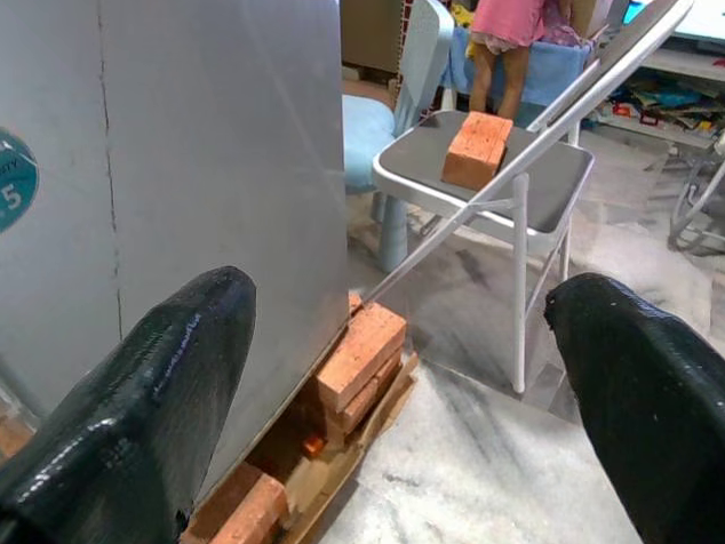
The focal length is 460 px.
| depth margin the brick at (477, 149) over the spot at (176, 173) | 46cm. |
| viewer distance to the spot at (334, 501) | 83cm. |
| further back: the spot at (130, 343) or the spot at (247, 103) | The spot at (247, 103). |
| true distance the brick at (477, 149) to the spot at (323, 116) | 39cm. |
